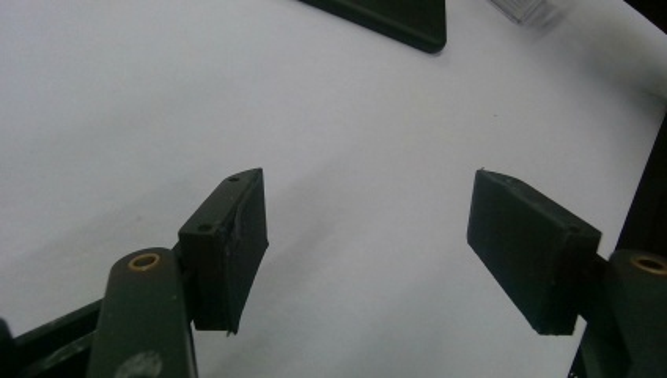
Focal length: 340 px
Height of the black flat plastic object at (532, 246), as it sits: 0.090m
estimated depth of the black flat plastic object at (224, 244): 0.086m
